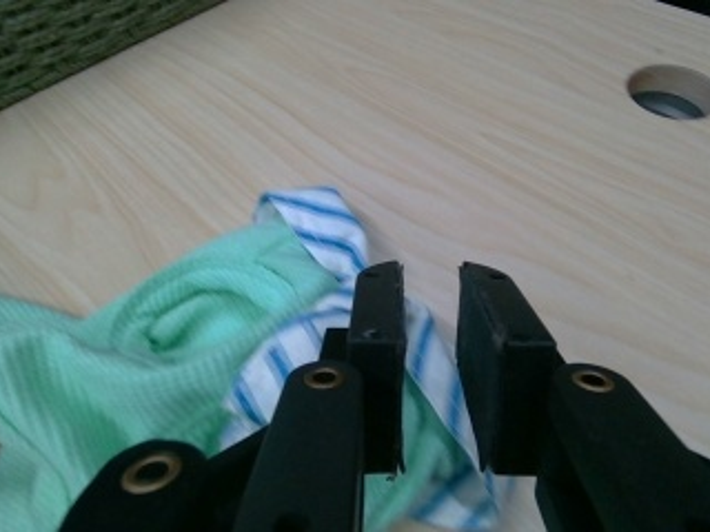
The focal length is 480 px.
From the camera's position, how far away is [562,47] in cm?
28.7

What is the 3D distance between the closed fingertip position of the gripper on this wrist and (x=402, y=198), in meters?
0.12

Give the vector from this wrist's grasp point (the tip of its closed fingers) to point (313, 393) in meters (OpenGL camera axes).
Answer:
(-0.021, -0.011, 0.044)

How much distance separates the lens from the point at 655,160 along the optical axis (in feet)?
0.75

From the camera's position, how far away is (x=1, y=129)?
295 mm

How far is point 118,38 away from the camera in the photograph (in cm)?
32.7

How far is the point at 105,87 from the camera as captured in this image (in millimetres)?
310

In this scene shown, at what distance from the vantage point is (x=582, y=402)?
63 mm

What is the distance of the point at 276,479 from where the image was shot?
5.2 cm

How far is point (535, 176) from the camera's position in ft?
0.76

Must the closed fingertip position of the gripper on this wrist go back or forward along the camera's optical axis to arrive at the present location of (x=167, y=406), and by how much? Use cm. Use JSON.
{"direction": "forward", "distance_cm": 5.6}

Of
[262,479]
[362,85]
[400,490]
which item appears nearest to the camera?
[262,479]

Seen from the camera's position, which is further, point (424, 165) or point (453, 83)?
point (453, 83)

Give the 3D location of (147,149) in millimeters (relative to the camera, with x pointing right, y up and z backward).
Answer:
(-114, 64, -271)

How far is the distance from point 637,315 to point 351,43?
0.24 metres

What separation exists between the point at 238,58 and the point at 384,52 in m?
0.10

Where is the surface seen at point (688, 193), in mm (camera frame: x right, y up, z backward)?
(155, 33, -214)

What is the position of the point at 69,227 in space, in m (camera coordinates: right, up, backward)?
(-0.139, 0.019, -0.243)

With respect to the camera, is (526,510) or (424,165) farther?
(424,165)

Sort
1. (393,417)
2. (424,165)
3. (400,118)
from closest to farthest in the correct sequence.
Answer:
(393,417) < (424,165) < (400,118)

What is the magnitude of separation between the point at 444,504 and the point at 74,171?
0.25m

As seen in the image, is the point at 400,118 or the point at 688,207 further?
the point at 400,118

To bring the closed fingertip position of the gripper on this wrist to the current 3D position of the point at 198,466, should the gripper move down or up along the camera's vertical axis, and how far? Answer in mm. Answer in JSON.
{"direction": "down", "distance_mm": 18}

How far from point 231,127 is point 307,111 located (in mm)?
43

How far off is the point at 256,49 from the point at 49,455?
0.26m

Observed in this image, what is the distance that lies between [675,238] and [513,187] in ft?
0.24

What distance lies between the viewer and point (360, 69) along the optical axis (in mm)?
294
